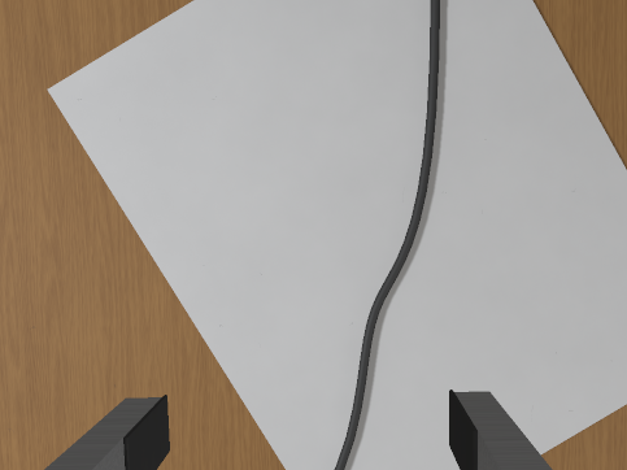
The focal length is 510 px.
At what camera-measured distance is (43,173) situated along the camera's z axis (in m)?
0.38

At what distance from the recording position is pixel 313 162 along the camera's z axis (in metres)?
0.37

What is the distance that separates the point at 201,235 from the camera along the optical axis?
376 millimetres

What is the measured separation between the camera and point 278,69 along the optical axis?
37.1 centimetres

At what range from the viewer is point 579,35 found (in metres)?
0.36

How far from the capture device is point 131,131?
37.6 cm

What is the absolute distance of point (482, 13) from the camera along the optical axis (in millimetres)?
364

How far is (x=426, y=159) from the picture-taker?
14.19 inches

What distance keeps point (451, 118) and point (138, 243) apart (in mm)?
243

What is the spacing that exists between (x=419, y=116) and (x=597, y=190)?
0.14 m

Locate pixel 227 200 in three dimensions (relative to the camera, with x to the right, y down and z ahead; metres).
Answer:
(-0.061, -0.024, 0.374)

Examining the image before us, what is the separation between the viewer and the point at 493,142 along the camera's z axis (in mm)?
365

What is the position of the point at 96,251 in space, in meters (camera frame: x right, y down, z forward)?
(-0.156, 0.012, 0.382)

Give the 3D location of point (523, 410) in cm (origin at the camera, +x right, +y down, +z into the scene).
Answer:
(15.7, 13.1, 36.7)

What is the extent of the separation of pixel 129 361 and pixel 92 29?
0.24 metres

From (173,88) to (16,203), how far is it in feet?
0.46
